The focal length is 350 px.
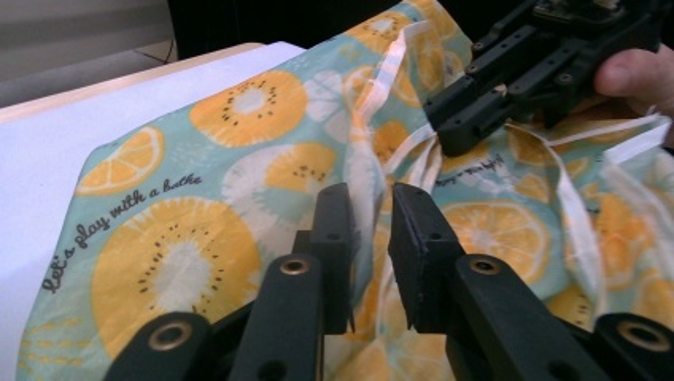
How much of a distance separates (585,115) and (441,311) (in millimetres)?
207

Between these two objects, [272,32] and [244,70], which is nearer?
[244,70]

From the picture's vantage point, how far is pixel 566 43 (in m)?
0.193

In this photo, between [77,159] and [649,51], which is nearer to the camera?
[649,51]

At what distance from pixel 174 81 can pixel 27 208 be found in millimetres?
220

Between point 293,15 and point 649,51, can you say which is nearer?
point 649,51

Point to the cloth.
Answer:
[239,238]

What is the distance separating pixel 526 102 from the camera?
0.185 m

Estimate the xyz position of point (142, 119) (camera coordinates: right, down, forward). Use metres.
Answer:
(-0.189, -0.069, 0.335)

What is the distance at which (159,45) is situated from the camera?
1.693m

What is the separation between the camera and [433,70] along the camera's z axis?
8.05 inches

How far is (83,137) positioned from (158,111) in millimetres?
72

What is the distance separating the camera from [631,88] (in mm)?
181

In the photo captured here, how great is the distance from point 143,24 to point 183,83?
4.758 ft

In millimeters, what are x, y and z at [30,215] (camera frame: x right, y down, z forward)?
(-205, 17, 229)

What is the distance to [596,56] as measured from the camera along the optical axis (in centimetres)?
17.9

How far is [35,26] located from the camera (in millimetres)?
1174

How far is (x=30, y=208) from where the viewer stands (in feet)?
0.766
